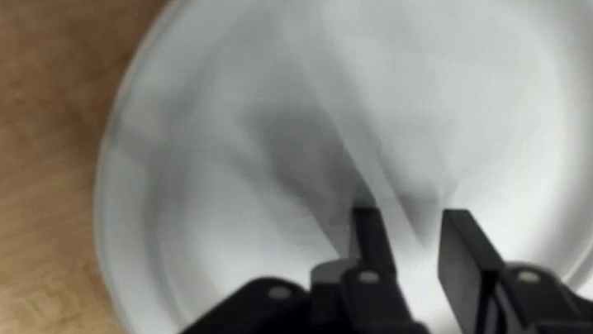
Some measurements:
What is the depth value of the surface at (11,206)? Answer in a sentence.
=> Measured from the camera, the surface at (11,206) is 0.145 m away.
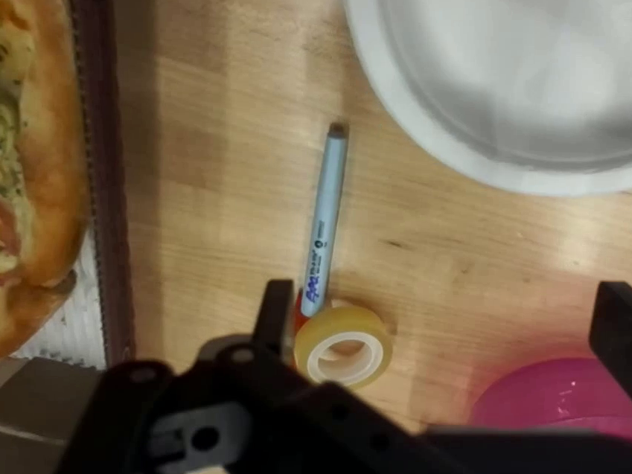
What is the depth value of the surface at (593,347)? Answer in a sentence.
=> Measured from the camera, the surface at (593,347) is 0.156 m away.
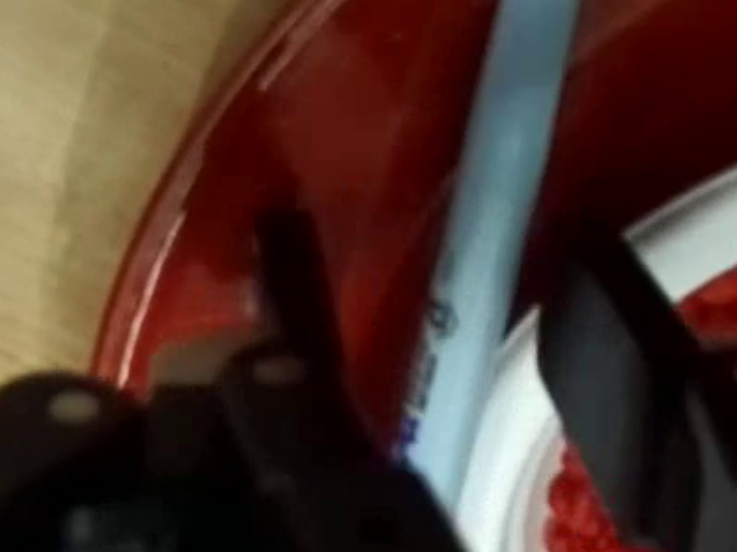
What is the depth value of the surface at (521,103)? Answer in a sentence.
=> Measured from the camera, the surface at (521,103) is 0.155 m away.
